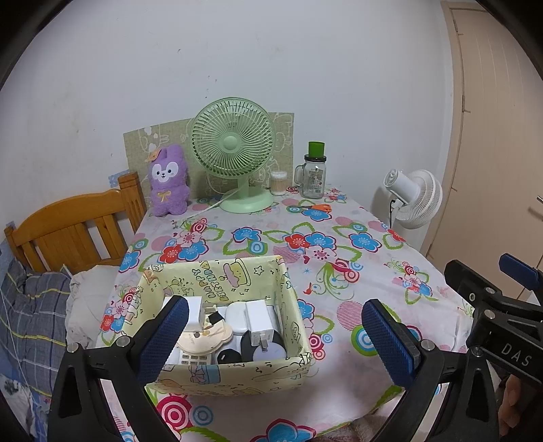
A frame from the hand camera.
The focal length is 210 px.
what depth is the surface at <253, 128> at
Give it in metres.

I'd estimate 0.44 metres.

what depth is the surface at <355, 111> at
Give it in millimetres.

676 millimetres, roughly.

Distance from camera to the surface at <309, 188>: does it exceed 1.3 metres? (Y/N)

N

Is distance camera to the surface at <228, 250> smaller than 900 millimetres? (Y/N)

Y

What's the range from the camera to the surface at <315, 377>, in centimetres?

Approximately 22 centimetres.

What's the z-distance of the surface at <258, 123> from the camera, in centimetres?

Roughly 44 centimetres from the viewpoint.

